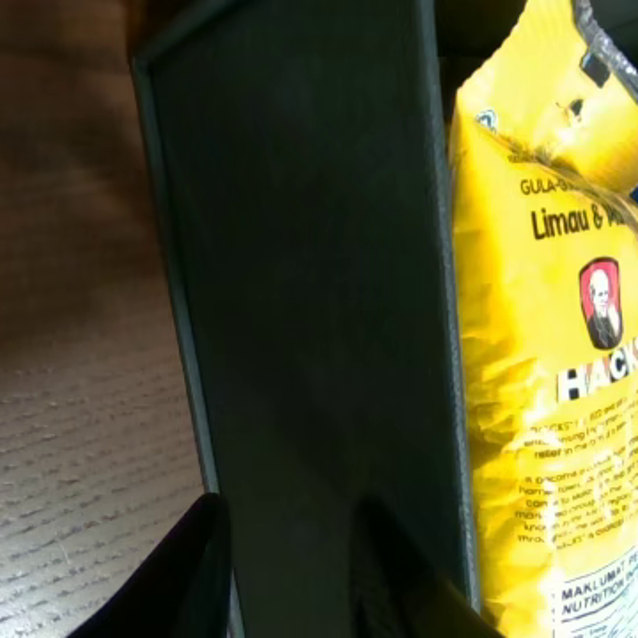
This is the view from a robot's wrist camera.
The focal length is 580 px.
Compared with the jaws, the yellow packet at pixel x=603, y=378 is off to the right.
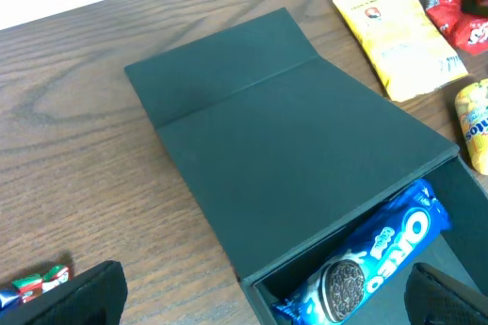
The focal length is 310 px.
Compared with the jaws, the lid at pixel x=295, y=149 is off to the right.
